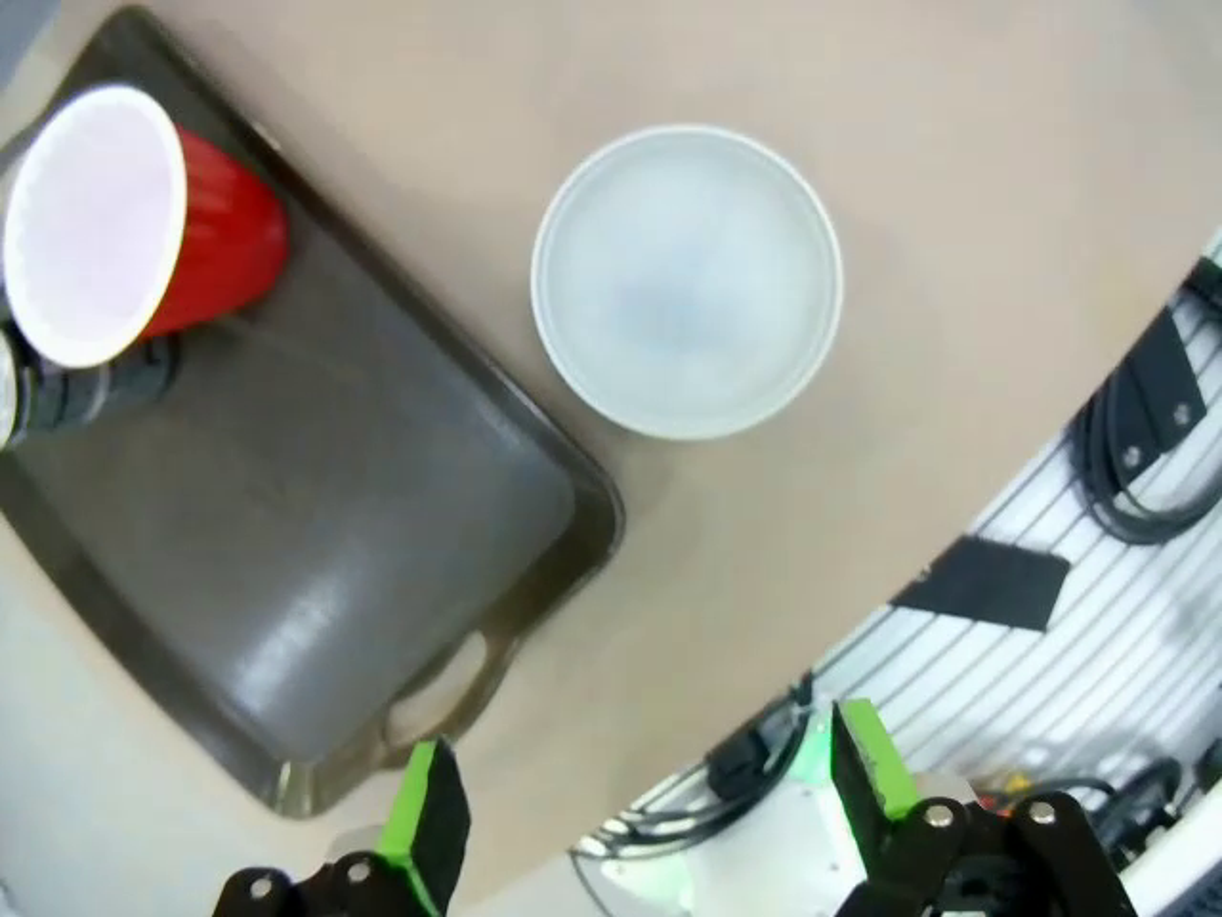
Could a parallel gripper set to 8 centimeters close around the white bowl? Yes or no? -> no
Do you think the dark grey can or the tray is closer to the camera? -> I'd say the dark grey can.
